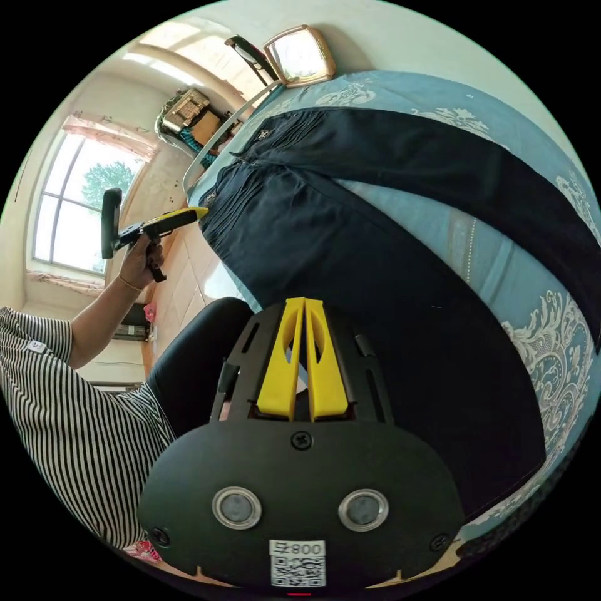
1. Is the point at [439, 387] in excess of 7.7 centimetres from the lens? Answer yes or no.
yes
2. Looking at this photo, what's the depth of the point at [409, 375]? Report lengths in centimetres.
20.9 centimetres or so.
3. How far into the scene is the point at [309, 220], counting from the camera? Report lengths in centimetres.
33.6 centimetres from the camera.
4. How much distance lies between the point at [309, 220] and the point at [379, 293], point to point? Report lengths in centimetres.
I'd say 20.4 centimetres.
